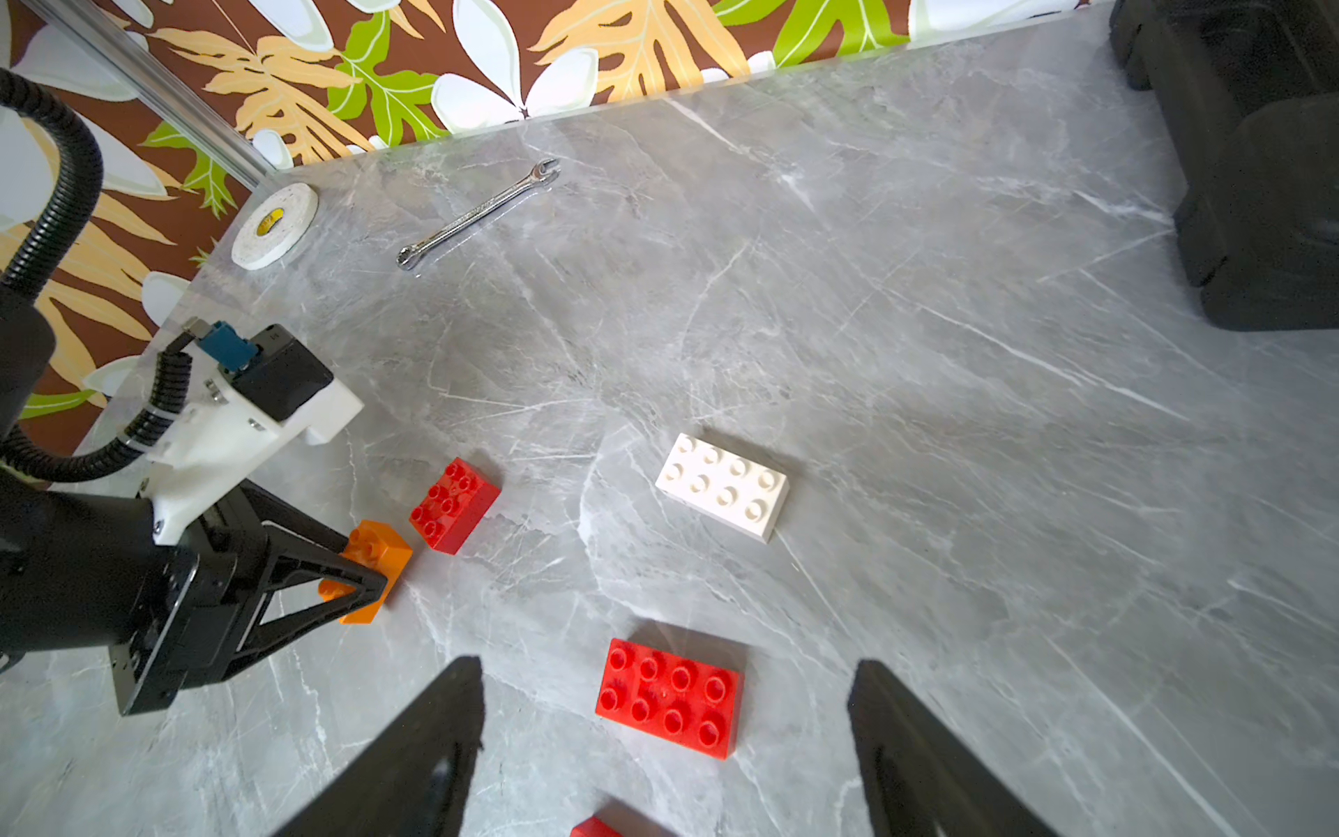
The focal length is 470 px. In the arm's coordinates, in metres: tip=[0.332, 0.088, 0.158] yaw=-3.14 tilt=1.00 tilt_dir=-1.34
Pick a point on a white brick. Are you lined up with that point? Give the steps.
White brick: pixel (720, 487)
Spot straight below the gripper: (772, 690)
Gap right in the picture ≈ -0.015 m
Gap up in the picture ≈ 0.086 m
Picture right, in the arm's axes = (cos(yaw), sin(yaw)) = (cos(-3.14), sin(-3.14)) = (-1.000, -0.002)
Picture up, in the arm's axes = (-sin(yaw), cos(yaw)) = (0.002, -1.000)
Move = gap right * picture right + gap up * picture up = -0.015 * (-1.000, -0.002) + 0.086 * (0.002, -1.000) = (0.015, -0.086) m
Goal = tip + move = (0.332, 0.088) + (0.015, -0.086) = (0.347, 0.002) m
Distance to move = sqrt(0.015^2 + (-0.086)^2) = 0.087 m
Lined up (within 0.02 m)? 0.087 >= 0.02, so no
